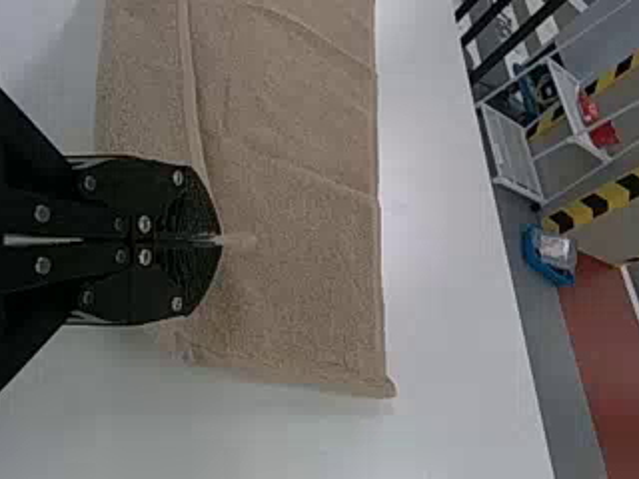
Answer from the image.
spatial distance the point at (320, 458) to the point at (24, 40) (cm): 35.5
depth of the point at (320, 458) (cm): 29.1
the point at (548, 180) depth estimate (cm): 225.6
